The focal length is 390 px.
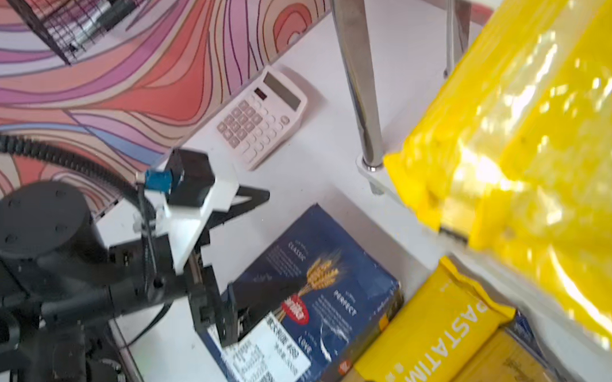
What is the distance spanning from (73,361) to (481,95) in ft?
1.50

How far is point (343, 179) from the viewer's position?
560mm

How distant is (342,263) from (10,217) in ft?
0.99

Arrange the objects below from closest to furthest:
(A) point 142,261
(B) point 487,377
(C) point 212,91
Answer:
1. (A) point 142,261
2. (B) point 487,377
3. (C) point 212,91

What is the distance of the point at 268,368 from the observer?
392 mm

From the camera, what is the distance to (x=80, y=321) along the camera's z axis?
29.6cm

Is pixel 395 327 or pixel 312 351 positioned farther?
pixel 395 327

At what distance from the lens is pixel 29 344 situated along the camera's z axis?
281 millimetres

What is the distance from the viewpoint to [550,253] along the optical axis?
10.5cm

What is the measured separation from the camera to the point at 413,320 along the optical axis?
1.387ft

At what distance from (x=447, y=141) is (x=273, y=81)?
21.34 inches

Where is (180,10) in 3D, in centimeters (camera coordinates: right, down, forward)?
(-20.5, -27.5, 61.3)

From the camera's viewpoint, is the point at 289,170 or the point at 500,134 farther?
the point at 289,170

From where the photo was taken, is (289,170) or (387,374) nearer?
(387,374)

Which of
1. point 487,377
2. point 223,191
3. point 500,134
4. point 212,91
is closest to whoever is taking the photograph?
point 500,134

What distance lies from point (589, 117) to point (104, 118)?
672mm

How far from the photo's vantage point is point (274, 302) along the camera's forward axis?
1.126ft

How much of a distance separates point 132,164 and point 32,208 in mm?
487

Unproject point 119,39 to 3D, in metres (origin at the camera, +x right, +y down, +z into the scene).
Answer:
(-0.287, -0.217, 0.579)

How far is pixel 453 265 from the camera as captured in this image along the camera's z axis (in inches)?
17.64

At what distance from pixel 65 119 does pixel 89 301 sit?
1.352ft

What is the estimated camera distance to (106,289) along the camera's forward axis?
0.29 meters

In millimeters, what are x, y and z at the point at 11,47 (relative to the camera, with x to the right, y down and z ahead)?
(-391, -179, 495)
